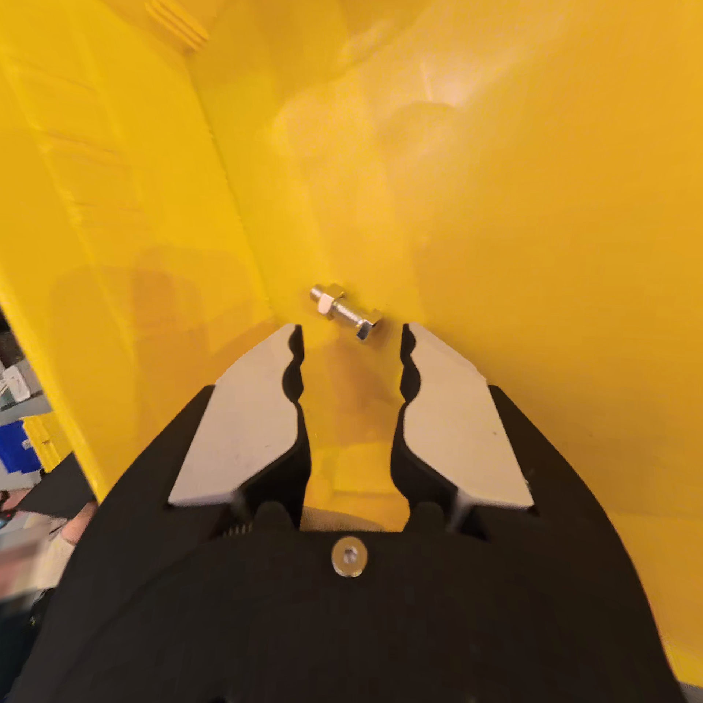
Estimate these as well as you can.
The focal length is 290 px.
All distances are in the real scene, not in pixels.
The point at (634, 138) to the point at (326, 417), how far? Roughly is fine.
18 cm

When you look at this picture and think about how far things are from the camera, which would you say is nearer, the point at (326, 417) or the point at (331, 141)?
The point at (331, 141)

Could you estimate how far the point at (286, 259) is from the camera? Roughly is fine.
16 cm

How far is the point at (286, 259) away from the point at (334, 216)? Roughly is fine.
4 cm

Please report how much more distance separates the camera from the point at (334, 216) than from the point at (634, 138). Roughly is fine.
5 cm

Tell me the distance from the viewpoint to the point at (231, 348). Roughly is fine.
15 cm

